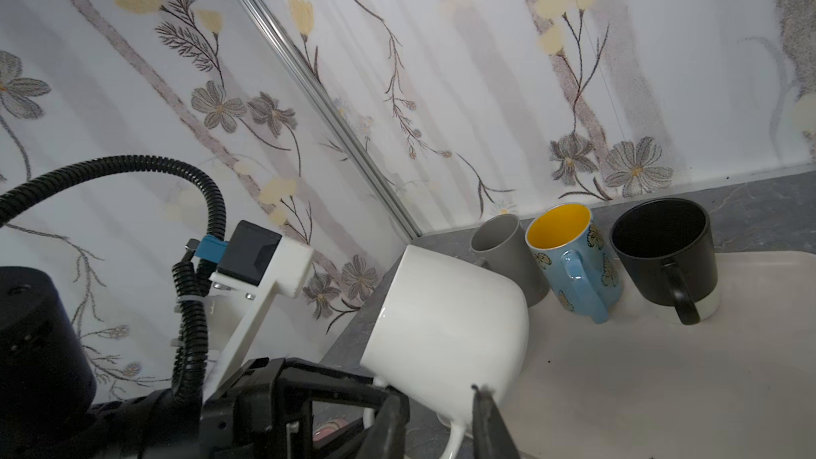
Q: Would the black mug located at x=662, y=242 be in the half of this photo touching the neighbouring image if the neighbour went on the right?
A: Yes
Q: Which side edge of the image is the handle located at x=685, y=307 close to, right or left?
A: Right
